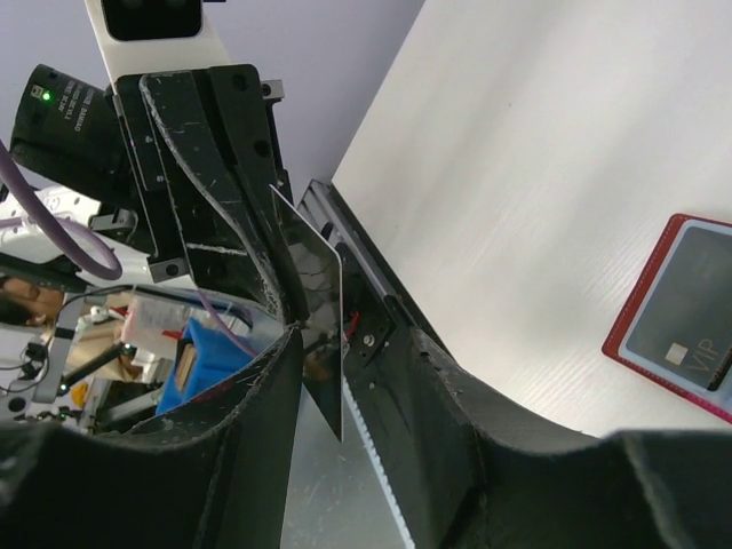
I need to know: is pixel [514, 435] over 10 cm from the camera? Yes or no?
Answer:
no
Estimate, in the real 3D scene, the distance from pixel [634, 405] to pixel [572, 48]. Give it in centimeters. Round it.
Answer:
31 cm
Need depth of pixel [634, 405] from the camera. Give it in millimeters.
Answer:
282 mm
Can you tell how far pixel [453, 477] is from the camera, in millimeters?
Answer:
74 mm
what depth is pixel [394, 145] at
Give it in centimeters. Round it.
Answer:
61 cm
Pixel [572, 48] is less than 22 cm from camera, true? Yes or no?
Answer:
no
